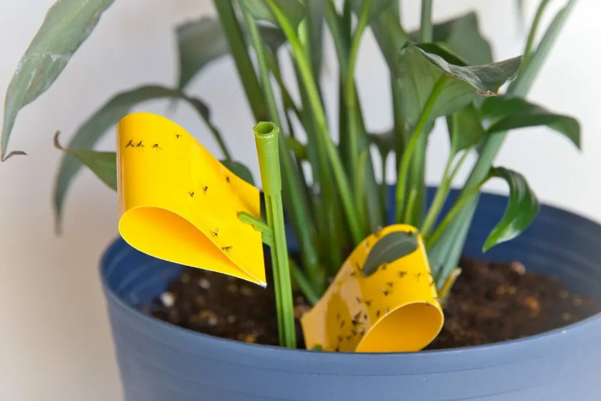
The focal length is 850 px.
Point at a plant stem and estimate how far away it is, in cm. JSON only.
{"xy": [287, 160], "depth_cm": 39.2}
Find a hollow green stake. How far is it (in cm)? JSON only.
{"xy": [274, 228], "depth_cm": 33.7}
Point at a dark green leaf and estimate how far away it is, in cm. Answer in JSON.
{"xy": [103, 127], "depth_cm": 42.1}
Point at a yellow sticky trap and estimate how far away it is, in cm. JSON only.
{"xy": [183, 200], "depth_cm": 30.7}
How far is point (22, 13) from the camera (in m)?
0.487
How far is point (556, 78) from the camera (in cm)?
57.3
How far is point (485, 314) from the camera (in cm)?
43.1
